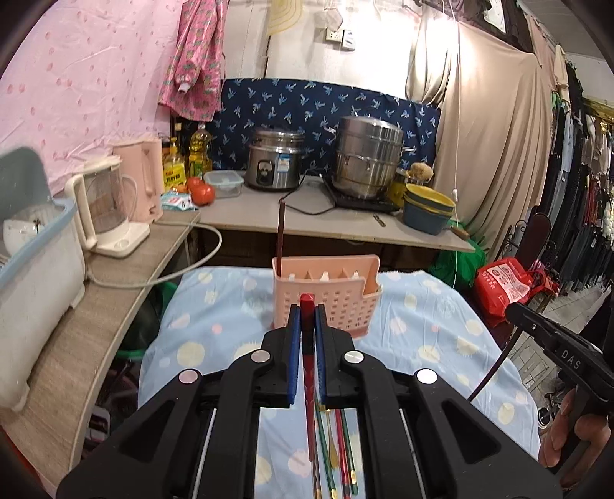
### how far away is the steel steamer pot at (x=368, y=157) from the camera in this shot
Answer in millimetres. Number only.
820

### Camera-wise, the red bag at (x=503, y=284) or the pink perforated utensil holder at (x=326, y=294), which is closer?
pink perforated utensil holder

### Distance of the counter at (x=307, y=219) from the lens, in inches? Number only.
31.2

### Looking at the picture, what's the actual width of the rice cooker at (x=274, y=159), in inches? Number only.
8.6

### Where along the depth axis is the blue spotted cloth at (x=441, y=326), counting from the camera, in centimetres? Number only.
43.9

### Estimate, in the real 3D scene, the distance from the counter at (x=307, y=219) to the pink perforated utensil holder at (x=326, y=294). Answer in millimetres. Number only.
469

